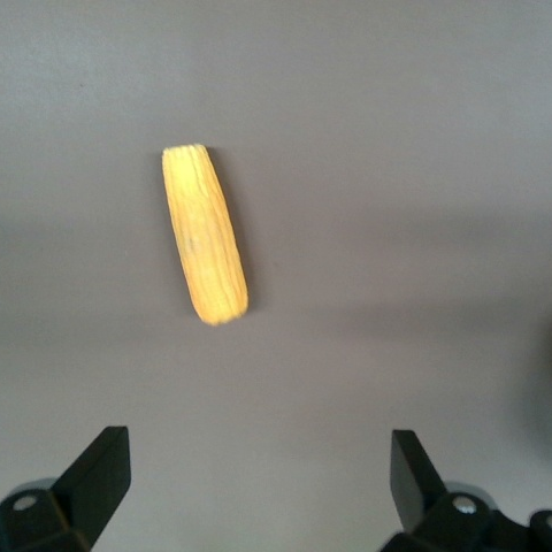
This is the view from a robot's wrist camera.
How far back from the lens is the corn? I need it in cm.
approximately 36.2 cm
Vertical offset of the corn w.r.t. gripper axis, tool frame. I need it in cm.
up: 8.5 cm
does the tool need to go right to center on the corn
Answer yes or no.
no
